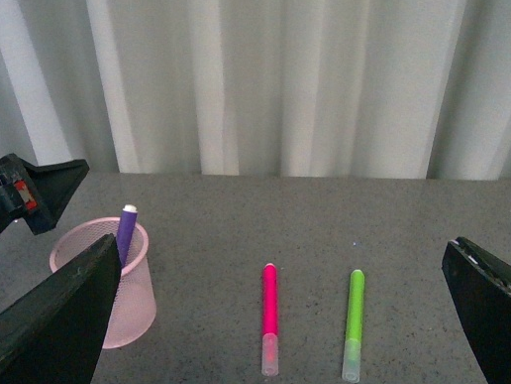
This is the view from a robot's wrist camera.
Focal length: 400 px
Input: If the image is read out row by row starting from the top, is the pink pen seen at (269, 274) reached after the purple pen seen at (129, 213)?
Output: yes
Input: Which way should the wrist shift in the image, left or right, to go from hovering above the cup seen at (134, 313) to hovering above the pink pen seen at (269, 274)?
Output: right
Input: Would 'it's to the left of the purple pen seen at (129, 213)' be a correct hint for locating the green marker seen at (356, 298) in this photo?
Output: no
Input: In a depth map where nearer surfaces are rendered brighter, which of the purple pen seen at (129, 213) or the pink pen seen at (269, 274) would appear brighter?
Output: the purple pen
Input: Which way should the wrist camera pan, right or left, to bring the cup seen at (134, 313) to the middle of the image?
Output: left
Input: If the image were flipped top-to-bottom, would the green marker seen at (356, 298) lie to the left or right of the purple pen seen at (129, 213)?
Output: right
